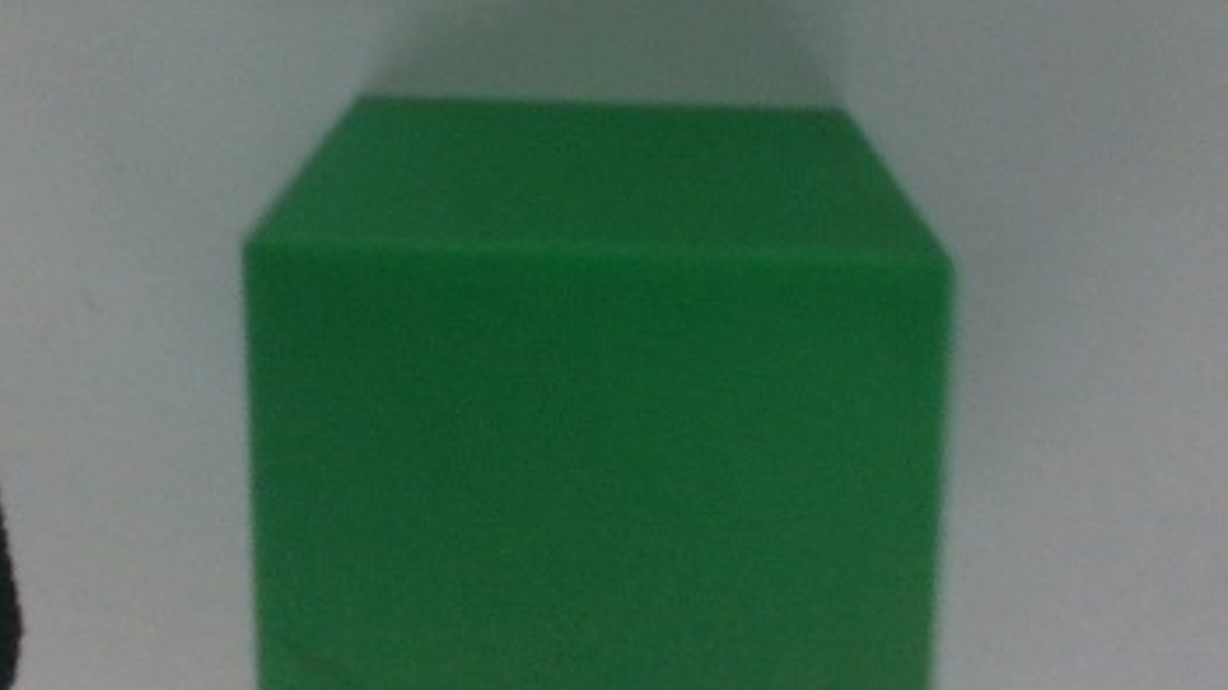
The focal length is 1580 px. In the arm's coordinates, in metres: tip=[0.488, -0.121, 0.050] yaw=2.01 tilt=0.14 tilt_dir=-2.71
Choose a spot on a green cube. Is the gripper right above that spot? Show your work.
Green cube: at (607, 408)
Where the gripper would land: (605, 488)
Gap right in the image ≈ 0.001 m
Gap up in the image ≈ 0.006 m
Image right, in the arm's axes = (cos(yaw), sin(yaw)) = (cos(2.01), sin(2.01)) = (-0.425, 0.905)
Image up, in the arm's axes = (-sin(yaw), cos(yaw)) = (-0.905, -0.425)
Move = gap right × image right + gap up × image up = 0.001 × (-0.425, 0.905) + 0.006 × (-0.905, -0.425) = (-0.006, -0.002) m
Target = tip + move = (0.488, -0.121) + (-0.006, -0.002) = (0.482, -0.123) m
Length of the move = √((-0.006)² + (-0.002)²) = 0.006 m
Lined up (within 0.02 m)? 0.006 < 0.02, so yes
